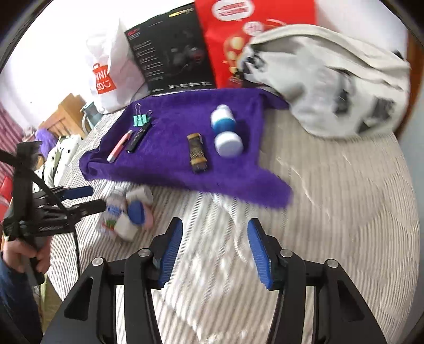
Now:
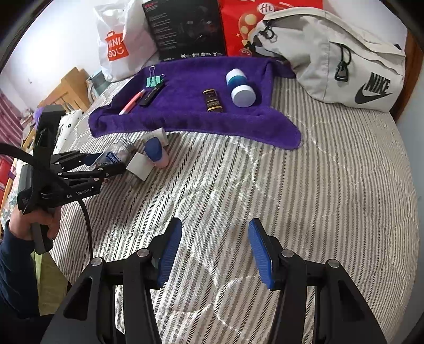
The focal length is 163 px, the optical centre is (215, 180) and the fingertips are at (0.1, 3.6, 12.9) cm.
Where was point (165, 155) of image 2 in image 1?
[149, 217]
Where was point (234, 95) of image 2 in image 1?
[218, 145]
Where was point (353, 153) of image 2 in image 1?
[350, 200]
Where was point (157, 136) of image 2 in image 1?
[139, 197]
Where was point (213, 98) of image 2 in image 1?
[197, 146]
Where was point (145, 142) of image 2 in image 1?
[129, 204]
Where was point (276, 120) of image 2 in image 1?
[263, 179]
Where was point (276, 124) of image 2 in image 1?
[264, 183]
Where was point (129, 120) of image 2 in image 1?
[116, 170]
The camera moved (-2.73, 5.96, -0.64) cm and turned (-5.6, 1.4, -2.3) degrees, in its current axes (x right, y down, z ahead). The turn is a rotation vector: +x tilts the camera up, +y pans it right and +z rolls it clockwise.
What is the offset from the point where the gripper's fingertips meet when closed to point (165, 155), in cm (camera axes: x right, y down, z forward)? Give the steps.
Match in image 1: (149, 217)
Lens distortion: too large to triangulate
Depth ≈ 20.7 cm
Right of the camera ≈ -6.6 cm
Down from the camera ≈ -3.3 cm
Offset = (right, down, depth) − fingertips = (-6.6, -3.3, 20.7) − (0.1, 3.6, 12.9) = (-6.7, -6.9, 7.8) cm
Would the fingertips close on that exact spot? no
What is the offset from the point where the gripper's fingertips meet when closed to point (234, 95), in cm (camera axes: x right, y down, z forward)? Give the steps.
Match in image 1: (218, 145)
Lens distortion: too large to triangulate
Depth ≈ 22.1 cm
Right of the camera ≈ 2.8 cm
Down from the camera ≈ -12.8 cm
Offset = (right, down, depth) − fingertips = (2.8, -12.8, 22.1) − (0.1, 3.6, 12.9) = (2.7, -16.4, 9.2) cm
Would the fingertips close on that exact spot? no
